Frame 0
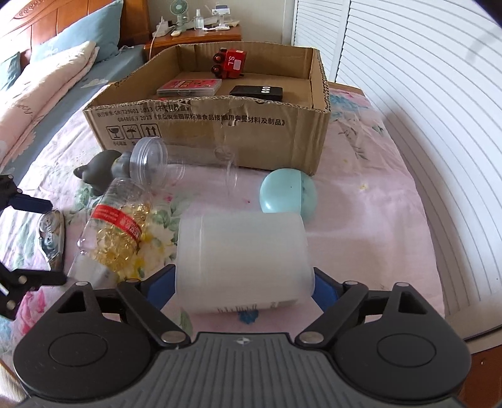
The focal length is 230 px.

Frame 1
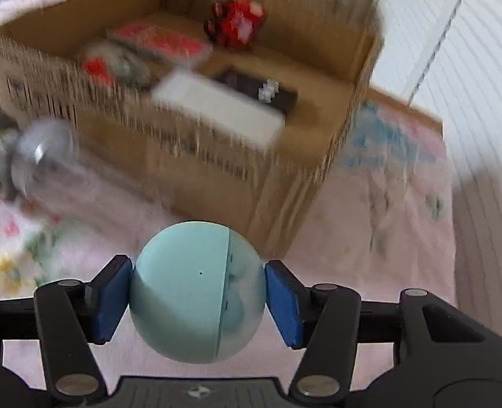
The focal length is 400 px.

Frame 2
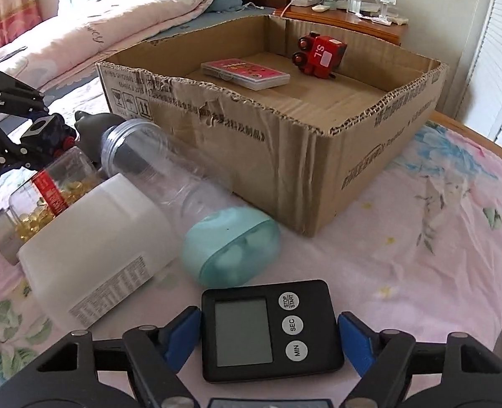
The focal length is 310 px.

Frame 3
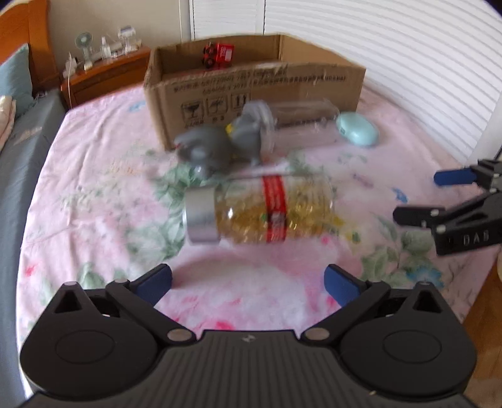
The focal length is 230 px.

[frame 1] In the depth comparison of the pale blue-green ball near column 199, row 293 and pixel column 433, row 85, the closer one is the pale blue-green ball near column 199, row 293.
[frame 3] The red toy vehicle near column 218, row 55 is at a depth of 33.3 centimeters.
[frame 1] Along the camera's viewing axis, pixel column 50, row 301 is 8.3 centimeters out.
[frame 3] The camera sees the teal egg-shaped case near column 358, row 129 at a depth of 23.5 centimeters.
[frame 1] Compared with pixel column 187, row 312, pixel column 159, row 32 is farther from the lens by 24.0 centimeters.
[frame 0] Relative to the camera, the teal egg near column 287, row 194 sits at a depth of 19.0 centimeters.
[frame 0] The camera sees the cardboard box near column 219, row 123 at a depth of 18.9 centimeters.
